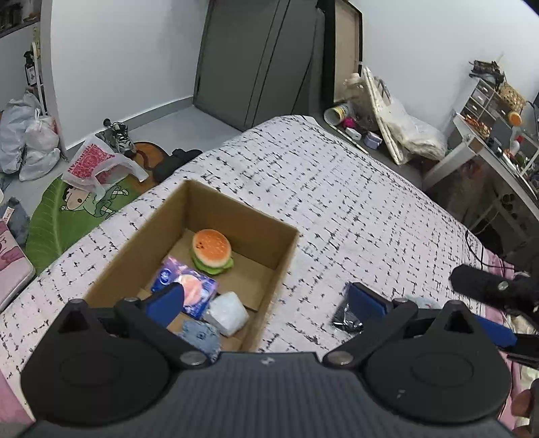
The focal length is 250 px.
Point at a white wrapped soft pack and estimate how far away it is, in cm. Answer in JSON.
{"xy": [227, 313], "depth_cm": 26.6}
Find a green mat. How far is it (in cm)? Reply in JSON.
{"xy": [67, 216], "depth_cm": 78.2}
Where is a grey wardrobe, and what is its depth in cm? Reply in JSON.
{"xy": [256, 61], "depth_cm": 113.6}
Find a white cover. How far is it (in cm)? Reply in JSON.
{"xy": [337, 189], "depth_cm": 50.4}
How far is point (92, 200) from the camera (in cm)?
85.4
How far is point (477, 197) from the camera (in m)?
0.74
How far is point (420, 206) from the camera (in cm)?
54.1
